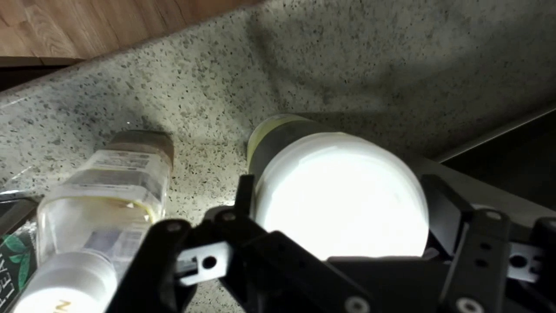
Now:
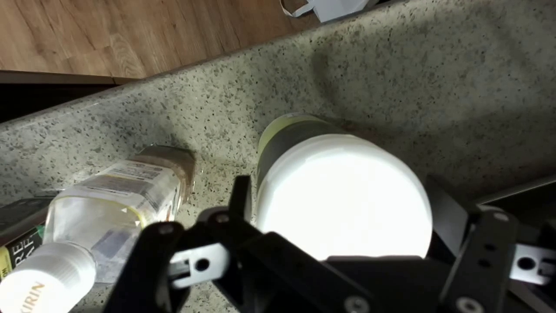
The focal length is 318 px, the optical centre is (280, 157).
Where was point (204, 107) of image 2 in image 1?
[176, 84]
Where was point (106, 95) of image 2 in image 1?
[58, 77]
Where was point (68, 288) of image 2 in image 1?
[98, 301]
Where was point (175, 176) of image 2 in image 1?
[163, 161]
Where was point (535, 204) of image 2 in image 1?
[498, 151]
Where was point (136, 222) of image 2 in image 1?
[145, 217]
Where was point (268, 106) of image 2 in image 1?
[245, 78]
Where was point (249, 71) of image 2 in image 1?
[222, 41]
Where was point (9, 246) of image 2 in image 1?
out of view
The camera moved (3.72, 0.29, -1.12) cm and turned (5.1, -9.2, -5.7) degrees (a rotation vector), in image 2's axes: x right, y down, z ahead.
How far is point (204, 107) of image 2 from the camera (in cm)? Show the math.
Match in image 1: (176, 84)
Lens distortion: small
Corrected for the turn = (176, 84) rotated by (-5.1, 9.2, 5.7) degrees = (237, 108)
Parallax in x = 237 − 204 = 33 px
Pixels from centre = 237 − 280 = -43 px
Depth = (focal length × move right − pixels from centre × move ahead) ÷ parallax = (318 × 3.72 − (-43) × (-1.12)) ÷ 33 = (1182.96 − 48.16) ÷ 33 = 1134.8 ÷ 33 = 34.4 cm
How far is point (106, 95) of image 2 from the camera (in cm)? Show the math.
Match in image 1: (58, 77)
Lens distortion: small
Corrected for the turn = (58, 77) rotated by (-5.1, 9.2, 5.7) degrees = (137, 95)
Parallax in x = 137 − 106 = 31 px
Pixels from centre = 137 − 280 = -143 px
Depth = (focal length × move right − pixels from centre × move ahead) ÷ parallax = (318 × 3.72 − (-143) × (-1.12)) ÷ 31 = (1182.96 − 160.16) ÷ 31 = 1022.8 ÷ 31 = 33.0 cm
